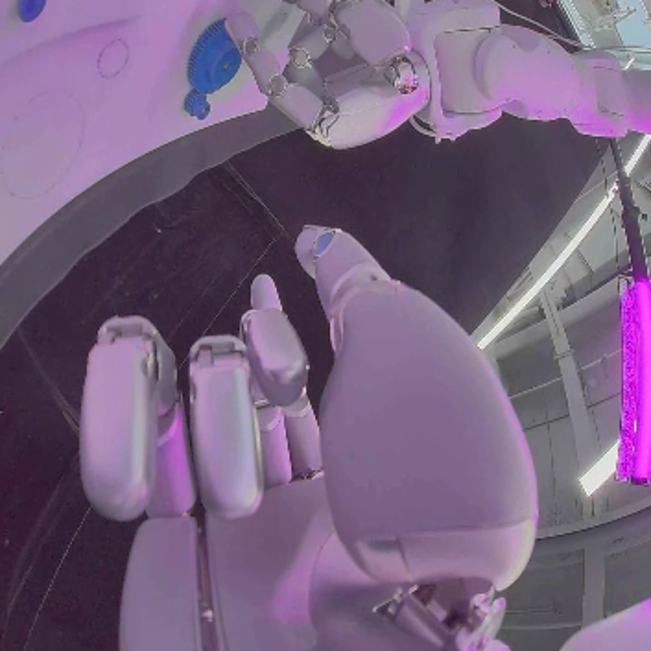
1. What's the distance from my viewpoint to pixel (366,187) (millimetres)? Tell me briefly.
Estimated at 928 mm.
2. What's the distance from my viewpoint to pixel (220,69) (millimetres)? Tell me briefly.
Estimated at 162 mm.
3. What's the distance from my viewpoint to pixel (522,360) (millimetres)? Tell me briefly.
Estimated at 2221 mm.
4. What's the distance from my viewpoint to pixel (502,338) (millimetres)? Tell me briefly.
Estimated at 2470 mm.
